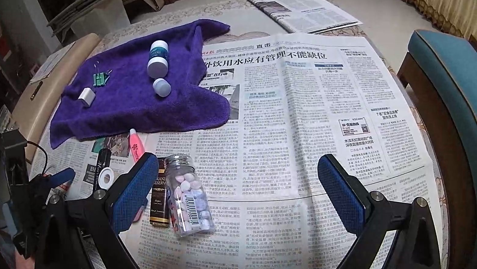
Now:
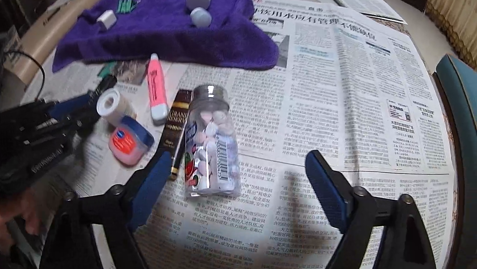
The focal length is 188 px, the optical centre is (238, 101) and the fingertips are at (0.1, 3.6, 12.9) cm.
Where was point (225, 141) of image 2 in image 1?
[194, 195]
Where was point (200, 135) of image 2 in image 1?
[177, 192]
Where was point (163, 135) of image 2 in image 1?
[152, 196]
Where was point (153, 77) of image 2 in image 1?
[135, 150]
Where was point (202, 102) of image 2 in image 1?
[173, 169]
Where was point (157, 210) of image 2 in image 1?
[161, 249]
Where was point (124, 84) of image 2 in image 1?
[114, 157]
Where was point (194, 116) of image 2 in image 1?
[169, 180]
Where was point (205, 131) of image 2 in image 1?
[180, 188]
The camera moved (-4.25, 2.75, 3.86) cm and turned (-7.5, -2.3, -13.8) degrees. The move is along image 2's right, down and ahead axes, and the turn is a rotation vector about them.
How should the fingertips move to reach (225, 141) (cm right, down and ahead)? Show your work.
In image 1: (194, 195)
Lens distortion: too large to triangulate
Estimated depth ~ 11.9 cm
Right of the camera = (x - centre x) * depth / focal length = (225 - 238) * 11.9 / 188 = -0.8 cm
Down from the camera = (y - centre y) * depth / focal length = (141 - 101) * 11.9 / 188 = 2.5 cm
From the fingertips = (right, down, depth) - fingertips = (-0.8, 2.5, 11.9) - (0.1, 3.6, 12.9) = (-0.9, -1.1, -1.0) cm
Would the fingertips close on that exact spot? maybe
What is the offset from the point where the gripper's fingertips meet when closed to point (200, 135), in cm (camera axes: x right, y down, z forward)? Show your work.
In image 1: (177, 192)
Lens distortion: too large to triangulate
Estimated depth ~ 11.7 cm
Right of the camera = (x - centre x) * depth / focal length = (200 - 238) * 11.7 / 188 = -2.4 cm
Down from the camera = (y - centre y) * depth / focal length = (135 - 101) * 11.7 / 188 = 2.1 cm
From the fingertips = (right, down, depth) - fingertips = (-2.4, 2.1, 11.7) - (0.1, 3.6, 12.9) = (-2.5, -1.5, -1.2) cm
Would the fingertips close on that exact spot? maybe
